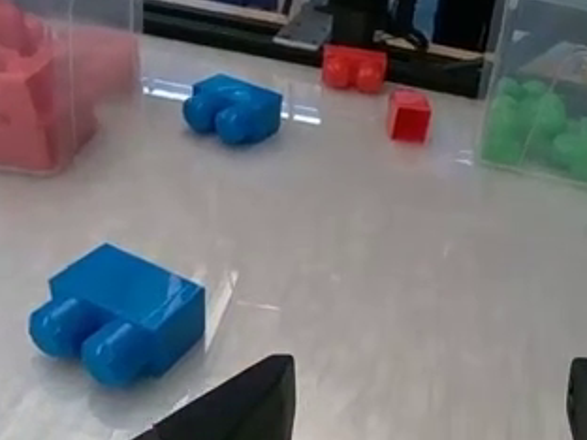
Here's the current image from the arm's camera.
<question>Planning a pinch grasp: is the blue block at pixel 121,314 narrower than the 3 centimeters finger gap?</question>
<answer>no</answer>
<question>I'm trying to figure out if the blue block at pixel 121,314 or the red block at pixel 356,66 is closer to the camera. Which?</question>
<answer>the blue block</answer>
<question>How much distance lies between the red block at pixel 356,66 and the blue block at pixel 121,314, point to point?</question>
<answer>about 41.9 centimeters</answer>
